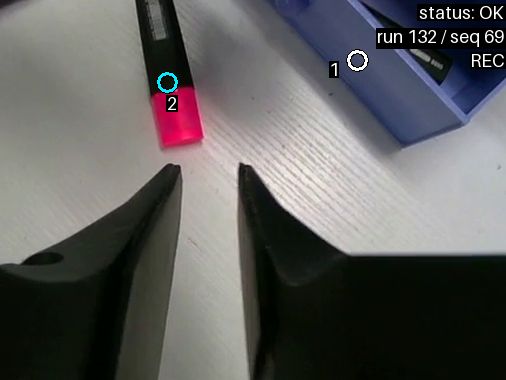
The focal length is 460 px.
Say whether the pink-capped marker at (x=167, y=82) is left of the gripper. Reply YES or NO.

YES.

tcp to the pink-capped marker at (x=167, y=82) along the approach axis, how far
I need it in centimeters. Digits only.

11.5

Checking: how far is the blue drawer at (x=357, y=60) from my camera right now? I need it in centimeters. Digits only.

26.4

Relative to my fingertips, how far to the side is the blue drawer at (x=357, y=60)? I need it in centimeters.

right 8.0

